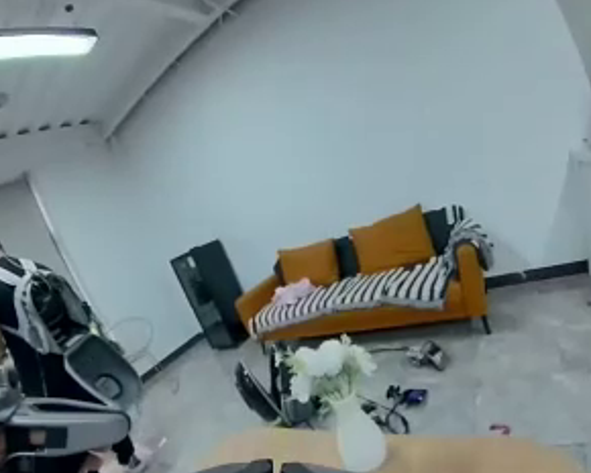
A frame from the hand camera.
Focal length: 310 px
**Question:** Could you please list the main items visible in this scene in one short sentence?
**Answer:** The scene contains a sofa with cushions and a striped blanket, a black cabinet-like object, a vase of white flowers, a table, a ceiling light and some robotic equipment.

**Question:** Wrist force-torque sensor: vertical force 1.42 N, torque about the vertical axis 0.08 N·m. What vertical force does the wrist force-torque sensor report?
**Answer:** The sensor reports a vertical force of 1.42 N.

**Question:** camera to the vase near (361, 441) distance pls
(Unit: metres) Leave out the unit.
**Answer:** 0.5

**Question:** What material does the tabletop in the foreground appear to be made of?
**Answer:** The tabletop appears to be made of light-coloured wood or a wood-like material.

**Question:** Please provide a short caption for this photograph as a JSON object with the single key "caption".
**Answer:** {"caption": "A tilted view of a room with an orange sofa against a pale wall and white flowers in a vase in the foreground."}

